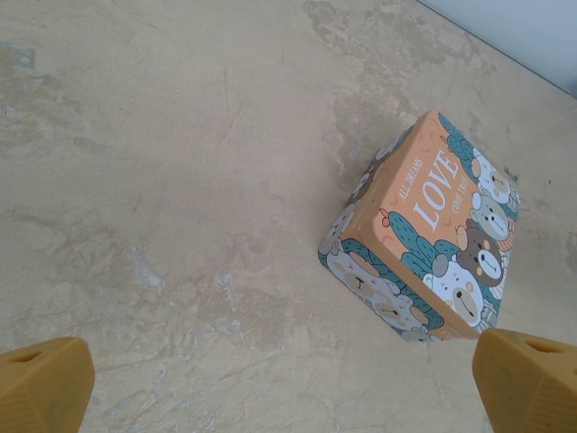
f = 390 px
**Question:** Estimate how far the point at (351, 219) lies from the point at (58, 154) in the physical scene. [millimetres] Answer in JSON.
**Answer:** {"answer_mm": 215}

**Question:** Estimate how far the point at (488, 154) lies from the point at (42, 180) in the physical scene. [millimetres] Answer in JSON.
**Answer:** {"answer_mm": 523}

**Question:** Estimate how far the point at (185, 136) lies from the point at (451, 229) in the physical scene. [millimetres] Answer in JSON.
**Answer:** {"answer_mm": 224}

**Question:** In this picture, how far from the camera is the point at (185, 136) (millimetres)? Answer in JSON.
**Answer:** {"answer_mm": 302}

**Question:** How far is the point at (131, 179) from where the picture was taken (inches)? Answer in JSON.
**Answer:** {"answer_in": 10.5}

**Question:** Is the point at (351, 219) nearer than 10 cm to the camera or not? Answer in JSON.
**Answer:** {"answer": false}

